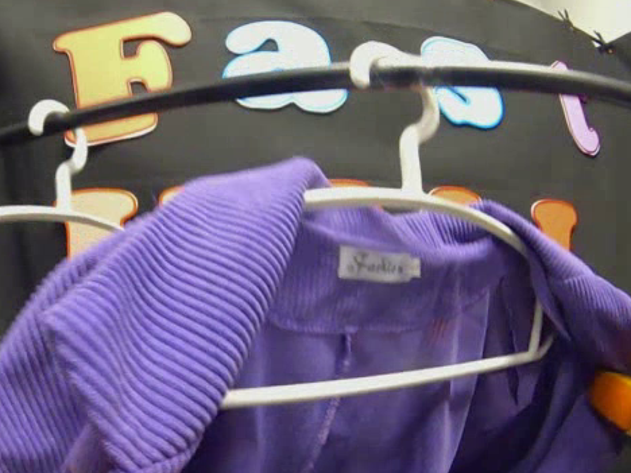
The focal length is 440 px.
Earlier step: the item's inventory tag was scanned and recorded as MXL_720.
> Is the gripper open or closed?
This cannot be determined, as the gripper's jaws are not clearly visible in the photo.
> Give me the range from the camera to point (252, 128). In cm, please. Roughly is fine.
78 cm.
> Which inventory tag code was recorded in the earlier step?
The recorded inventory tag code was MXL_720.
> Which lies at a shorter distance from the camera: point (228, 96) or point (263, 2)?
Point (228, 96).
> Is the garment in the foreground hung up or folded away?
Hung up
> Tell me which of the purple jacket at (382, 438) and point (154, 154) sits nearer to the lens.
The purple jacket at (382, 438).
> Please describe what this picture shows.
A purple ribbed garment hangs on a white hanger from a black rail, in front of a dark backdrop decorated with colourful cut-out letters.
